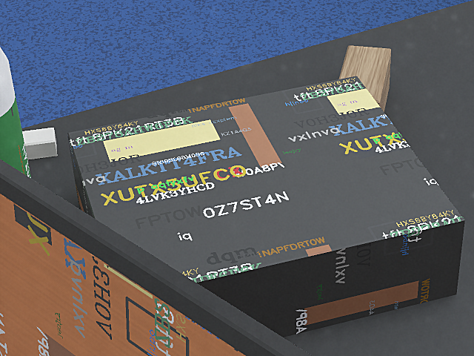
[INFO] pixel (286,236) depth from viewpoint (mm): 634
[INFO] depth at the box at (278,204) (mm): 658
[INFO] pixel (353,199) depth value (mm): 659
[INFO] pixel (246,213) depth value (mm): 652
